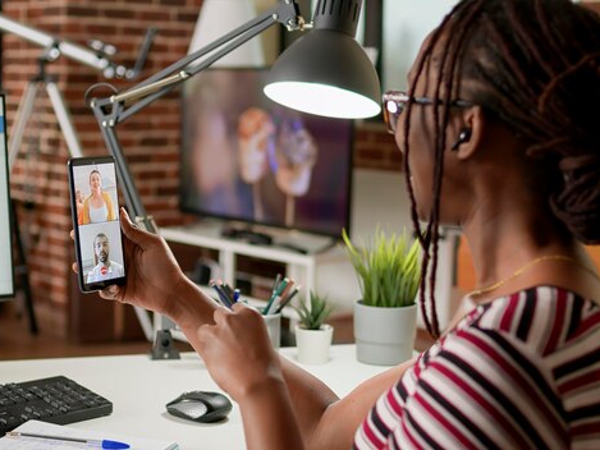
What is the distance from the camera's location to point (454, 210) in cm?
108

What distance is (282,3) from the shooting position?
5.22 ft

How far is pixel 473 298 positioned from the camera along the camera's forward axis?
1078 mm

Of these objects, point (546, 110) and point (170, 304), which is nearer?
point (546, 110)

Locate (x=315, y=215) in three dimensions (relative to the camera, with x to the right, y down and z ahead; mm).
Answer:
(60, -38, 4091)

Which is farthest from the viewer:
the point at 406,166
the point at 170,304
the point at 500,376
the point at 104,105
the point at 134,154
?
the point at 134,154

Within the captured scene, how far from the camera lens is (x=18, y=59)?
488 centimetres

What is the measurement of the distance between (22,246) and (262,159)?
1.26m

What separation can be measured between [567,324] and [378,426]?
0.22m

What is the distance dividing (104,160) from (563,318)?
29.4 inches

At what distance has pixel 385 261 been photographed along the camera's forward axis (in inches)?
74.7

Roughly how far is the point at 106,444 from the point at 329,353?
2.27 ft

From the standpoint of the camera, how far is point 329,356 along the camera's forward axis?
1940 mm

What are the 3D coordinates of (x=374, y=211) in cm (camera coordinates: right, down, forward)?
(31, -6, 441)

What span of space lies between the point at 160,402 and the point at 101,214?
12.5 inches

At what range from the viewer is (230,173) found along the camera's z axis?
4.44 m

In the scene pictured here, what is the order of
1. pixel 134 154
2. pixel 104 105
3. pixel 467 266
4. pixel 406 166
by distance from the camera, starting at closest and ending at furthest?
pixel 406 166 → pixel 104 105 → pixel 467 266 → pixel 134 154

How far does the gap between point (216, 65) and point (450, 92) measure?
3.53 metres

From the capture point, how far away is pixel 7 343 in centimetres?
449

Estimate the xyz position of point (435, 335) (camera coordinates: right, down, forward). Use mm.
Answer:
(153, 125, 1184)

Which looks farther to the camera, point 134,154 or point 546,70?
point 134,154

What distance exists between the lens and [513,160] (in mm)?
1024

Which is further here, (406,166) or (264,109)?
(264,109)
